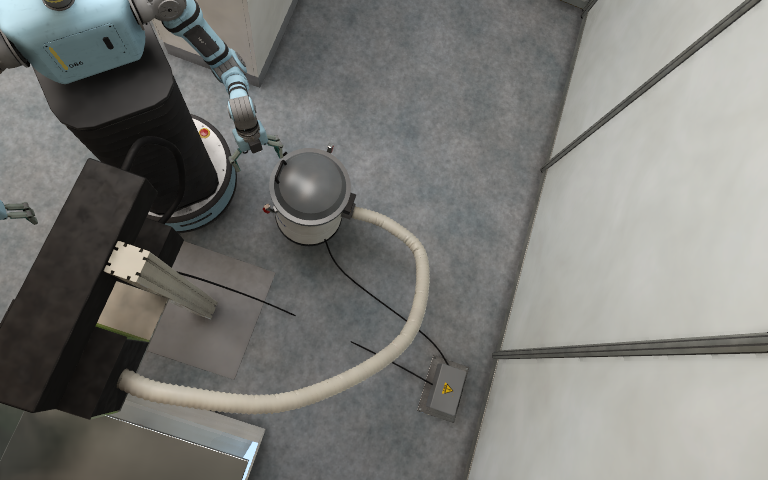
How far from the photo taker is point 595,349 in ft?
5.335

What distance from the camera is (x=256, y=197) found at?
8.230ft

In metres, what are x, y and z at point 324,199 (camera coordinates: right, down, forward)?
(-0.227, -0.154, 2.029)

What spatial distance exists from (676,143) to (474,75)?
1412mm

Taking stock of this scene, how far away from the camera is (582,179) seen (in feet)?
7.288

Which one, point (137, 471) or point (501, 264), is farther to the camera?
point (501, 264)

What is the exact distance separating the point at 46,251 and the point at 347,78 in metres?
1.802

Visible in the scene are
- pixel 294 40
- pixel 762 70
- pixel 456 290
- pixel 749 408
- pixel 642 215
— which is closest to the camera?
pixel 749 408

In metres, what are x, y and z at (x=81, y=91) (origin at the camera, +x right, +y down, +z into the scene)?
(-0.794, -0.390, 1.398)

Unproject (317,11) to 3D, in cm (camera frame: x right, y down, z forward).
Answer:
(-34.7, -119.3, 277.9)

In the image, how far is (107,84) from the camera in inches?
55.62

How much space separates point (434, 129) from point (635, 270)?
4.602 feet

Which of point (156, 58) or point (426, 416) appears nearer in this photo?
point (156, 58)

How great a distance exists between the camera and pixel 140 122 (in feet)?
4.827

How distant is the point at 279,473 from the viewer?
2.256 meters

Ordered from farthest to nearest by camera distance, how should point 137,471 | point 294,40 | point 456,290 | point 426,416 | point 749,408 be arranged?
point 294,40
point 456,290
point 426,416
point 137,471
point 749,408

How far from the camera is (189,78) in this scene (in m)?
2.590

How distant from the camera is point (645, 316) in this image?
1.464 meters

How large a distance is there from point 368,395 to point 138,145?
148.2 centimetres

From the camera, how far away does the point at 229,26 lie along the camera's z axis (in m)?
2.203

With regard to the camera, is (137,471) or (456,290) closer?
(137,471)

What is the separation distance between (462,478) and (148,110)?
1.953 metres

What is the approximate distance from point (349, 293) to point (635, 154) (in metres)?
1.325
